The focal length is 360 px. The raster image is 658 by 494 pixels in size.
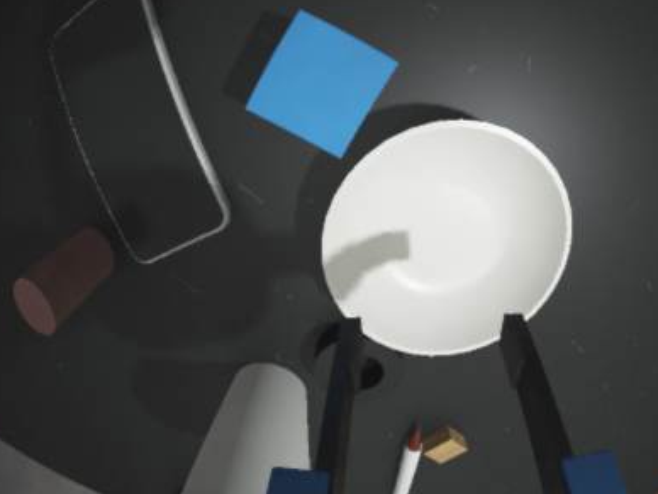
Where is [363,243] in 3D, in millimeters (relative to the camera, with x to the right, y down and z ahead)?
(18, -2, 188)

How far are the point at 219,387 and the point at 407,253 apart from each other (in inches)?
7.03

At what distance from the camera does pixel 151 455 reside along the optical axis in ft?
1.055

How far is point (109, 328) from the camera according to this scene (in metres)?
0.245

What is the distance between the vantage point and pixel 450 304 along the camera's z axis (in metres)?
0.201

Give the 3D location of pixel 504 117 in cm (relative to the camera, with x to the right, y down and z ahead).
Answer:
(8.8, -6.8, 16.3)

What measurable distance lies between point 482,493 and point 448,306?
29.6cm

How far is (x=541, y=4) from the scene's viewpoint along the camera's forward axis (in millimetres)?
134

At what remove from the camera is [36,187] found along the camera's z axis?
201 millimetres

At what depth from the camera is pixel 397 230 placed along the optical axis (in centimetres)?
19.0

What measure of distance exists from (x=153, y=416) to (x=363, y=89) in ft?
1.055

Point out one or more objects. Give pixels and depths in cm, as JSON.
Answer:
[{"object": "marker", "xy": [407, 467], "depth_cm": 27.2}, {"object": "bowl", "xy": [446, 236], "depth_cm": 19.0}, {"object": "cup", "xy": [246, 454], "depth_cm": 16.7}, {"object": "block", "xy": [443, 445], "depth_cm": 25.5}, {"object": "cube", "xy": [321, 84], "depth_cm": 12.6}, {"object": "phone", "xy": [136, 124], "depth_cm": 17.2}]

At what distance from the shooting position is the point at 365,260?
0.629 ft

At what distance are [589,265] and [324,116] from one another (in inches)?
7.64

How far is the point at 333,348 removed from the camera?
0.209m
